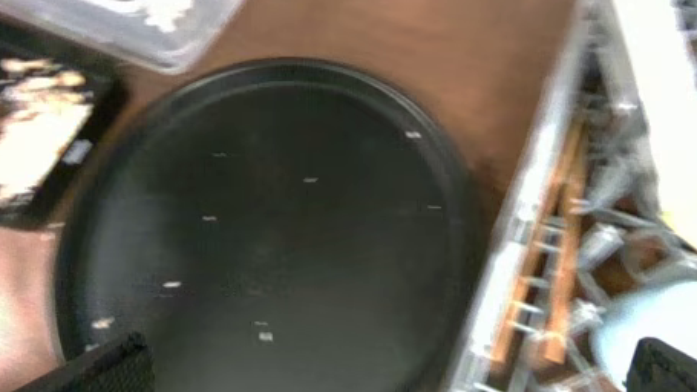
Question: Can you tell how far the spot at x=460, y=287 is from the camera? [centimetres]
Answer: I'd estimate 39.5cm.

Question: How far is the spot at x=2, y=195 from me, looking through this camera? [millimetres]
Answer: Looks like 497mm.

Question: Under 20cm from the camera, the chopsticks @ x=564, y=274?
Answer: no

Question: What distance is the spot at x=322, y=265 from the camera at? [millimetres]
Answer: 427mm.

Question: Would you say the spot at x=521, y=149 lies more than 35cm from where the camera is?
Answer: yes

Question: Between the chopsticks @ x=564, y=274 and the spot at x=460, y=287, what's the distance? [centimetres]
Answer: About 8.3cm, straight-line.

